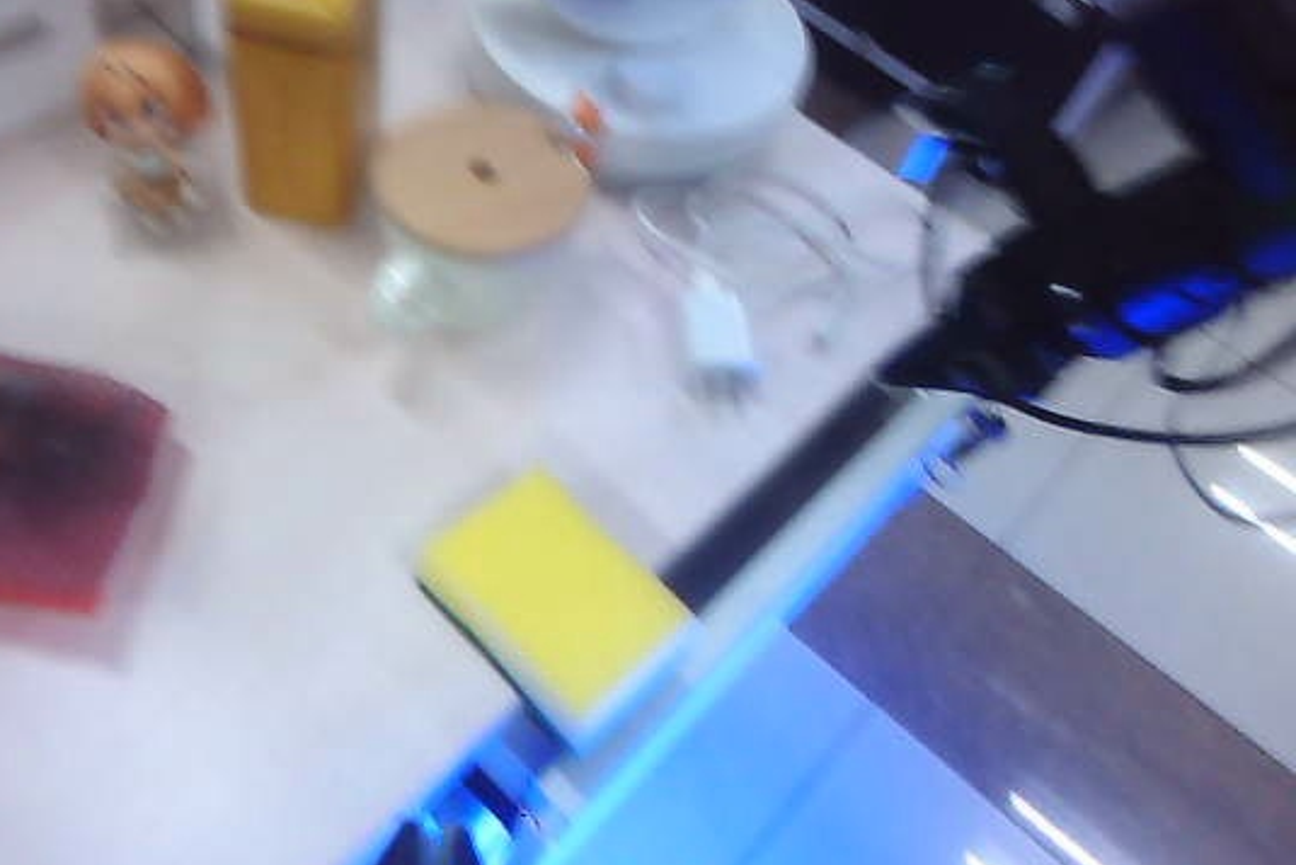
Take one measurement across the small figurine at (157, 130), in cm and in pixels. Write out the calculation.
Actual span: about 8.8 cm
Opposite edges: (116, 39), (194, 212)
Span in the image = sqrt((194 - 116)^2 + (212 - 39)^2) = 190 px
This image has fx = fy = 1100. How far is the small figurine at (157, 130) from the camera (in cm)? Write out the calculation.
Distance from the camera = focal length * actual span / span in the image = 1100 * 8.8 / 190 = 50.9 cm
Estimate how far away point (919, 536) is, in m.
1.46
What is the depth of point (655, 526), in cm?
51.3
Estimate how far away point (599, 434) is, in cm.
53.9
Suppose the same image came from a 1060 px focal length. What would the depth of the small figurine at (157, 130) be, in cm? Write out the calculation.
Distance from the camera = focal length * actual span / span in the image = 1060 * 8.8 / 190 = 49.1 cm
